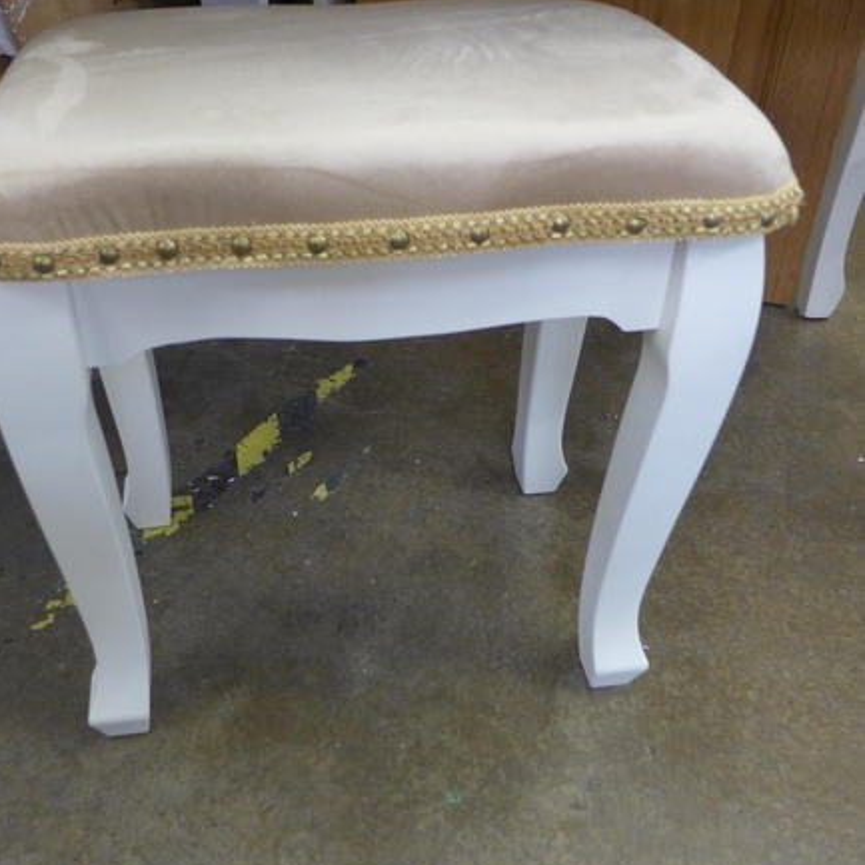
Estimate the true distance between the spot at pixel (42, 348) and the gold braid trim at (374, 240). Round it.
Roughly 17cm.

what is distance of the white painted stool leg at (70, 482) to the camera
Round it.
That's 71cm.

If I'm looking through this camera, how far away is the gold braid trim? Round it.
About 64cm from the camera.

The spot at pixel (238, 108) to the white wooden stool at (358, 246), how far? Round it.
Around 9cm.

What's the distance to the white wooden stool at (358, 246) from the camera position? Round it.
Roughly 64cm.

